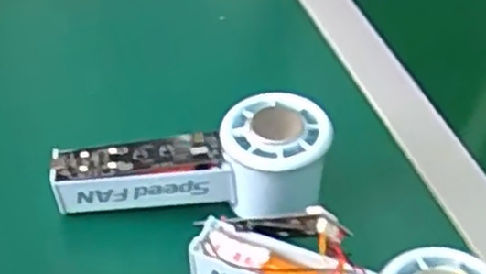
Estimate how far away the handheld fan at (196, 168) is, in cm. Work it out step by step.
Edges: (51, 155), (326, 155)
Actual span ≈ 15.4 cm
Span in pixels = 326 - 51 = 275 px
Focal length ≈ 720 px
Depth = focal length · actual span / span in pixels = 720 · 15.4 / 275 = 40.3 cm
